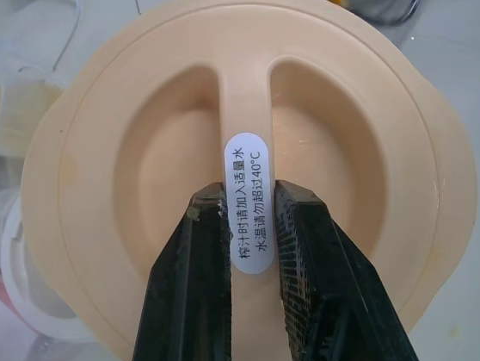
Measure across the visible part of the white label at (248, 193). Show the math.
Physical size ≈ 4.2 cm
Opposite edges: (245, 132), (254, 274)
Size in the image = √((254 - 245)² + (274 - 132)²) = 142 px
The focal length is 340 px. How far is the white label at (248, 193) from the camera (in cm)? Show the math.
Depth = focal length × physical size / size in the image = 340 × 4.2 / 142 = 10.1 cm
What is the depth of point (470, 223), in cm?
10.1
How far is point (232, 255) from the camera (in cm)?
10.0
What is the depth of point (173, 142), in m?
0.121
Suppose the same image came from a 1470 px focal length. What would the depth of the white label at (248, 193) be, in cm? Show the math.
Depth = focal length × physical size / size in the image = 1470 × 4.2 / 142 = 43.5 cm
